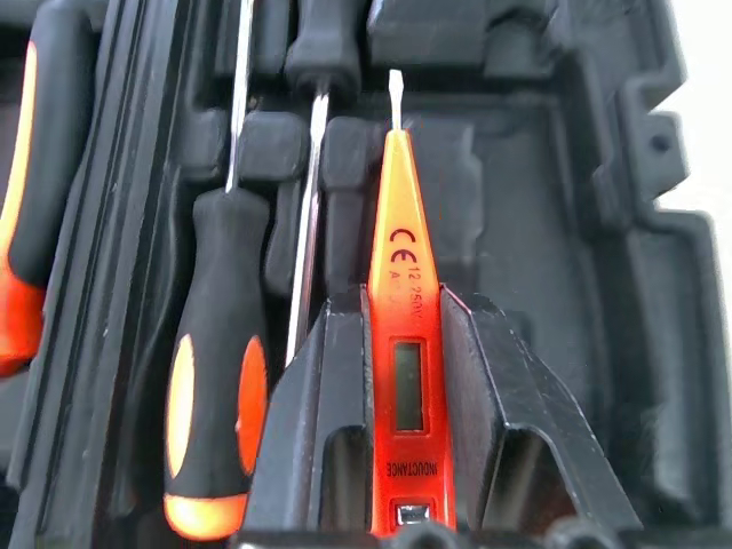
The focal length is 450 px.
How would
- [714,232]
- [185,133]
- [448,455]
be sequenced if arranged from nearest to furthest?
[448,455] < [714,232] < [185,133]

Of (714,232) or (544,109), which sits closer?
(714,232)

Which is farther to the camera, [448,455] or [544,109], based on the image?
[544,109]

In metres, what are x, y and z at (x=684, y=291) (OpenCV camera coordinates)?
(0.076, 0.004, 0.106)

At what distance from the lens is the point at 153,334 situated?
0.370 feet

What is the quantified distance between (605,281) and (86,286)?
0.440ft

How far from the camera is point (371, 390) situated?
64 millimetres

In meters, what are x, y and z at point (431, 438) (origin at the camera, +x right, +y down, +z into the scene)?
(0.013, 0.031, 0.086)

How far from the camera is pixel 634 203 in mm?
112

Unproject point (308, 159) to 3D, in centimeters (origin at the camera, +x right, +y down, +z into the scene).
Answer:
(-1.6, -3.2, 12.4)

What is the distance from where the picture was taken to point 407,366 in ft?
0.293

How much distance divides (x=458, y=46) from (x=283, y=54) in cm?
5.3

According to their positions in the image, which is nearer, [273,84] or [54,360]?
[54,360]

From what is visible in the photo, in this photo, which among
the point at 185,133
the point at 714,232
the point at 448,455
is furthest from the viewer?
the point at 185,133

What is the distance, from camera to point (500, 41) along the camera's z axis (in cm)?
13.9

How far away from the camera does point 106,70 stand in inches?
5.06

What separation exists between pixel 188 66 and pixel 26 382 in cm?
9.8

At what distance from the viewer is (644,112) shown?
11.8 cm

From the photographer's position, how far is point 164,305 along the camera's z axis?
115 mm

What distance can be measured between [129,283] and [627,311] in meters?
0.125

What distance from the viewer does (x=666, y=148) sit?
114 mm

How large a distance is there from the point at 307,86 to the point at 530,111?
68 mm

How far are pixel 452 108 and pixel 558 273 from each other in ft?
0.198
